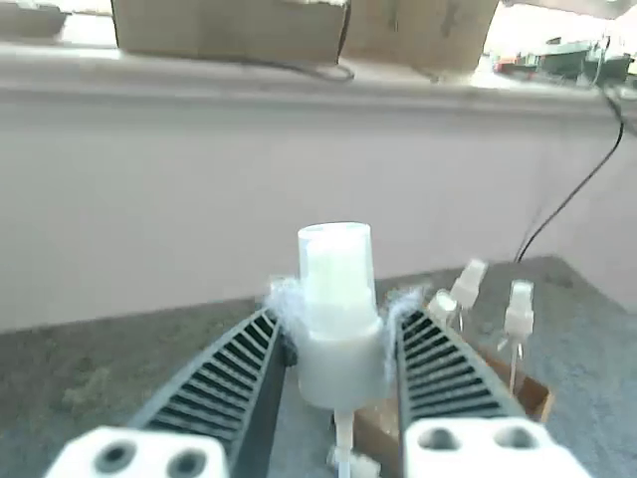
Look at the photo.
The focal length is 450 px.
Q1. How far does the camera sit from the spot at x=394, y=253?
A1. around 616 mm

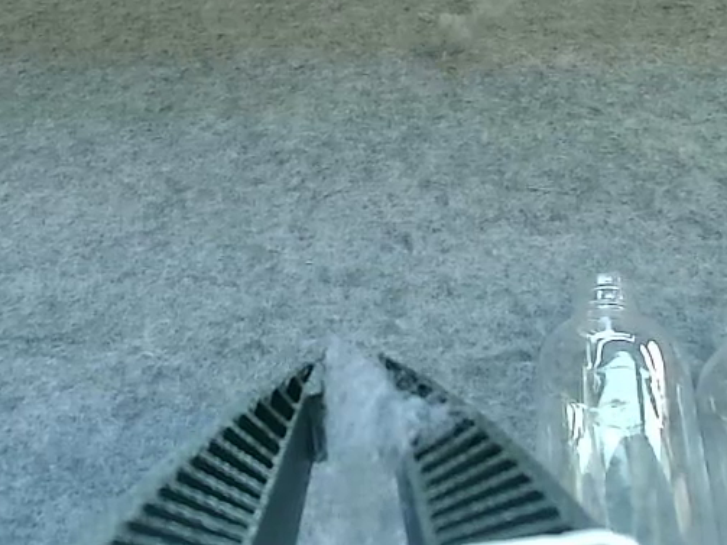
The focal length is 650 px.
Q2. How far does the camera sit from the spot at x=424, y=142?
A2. around 284 mm

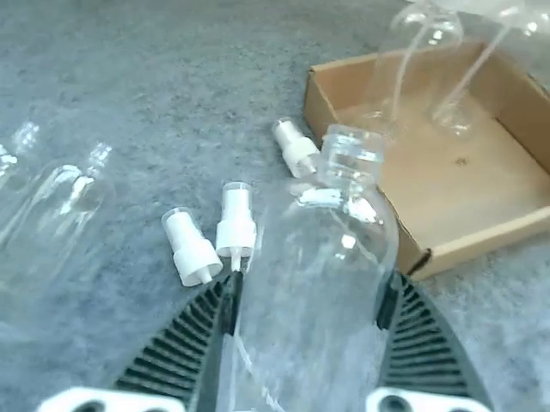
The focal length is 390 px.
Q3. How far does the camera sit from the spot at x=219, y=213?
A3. around 238 mm

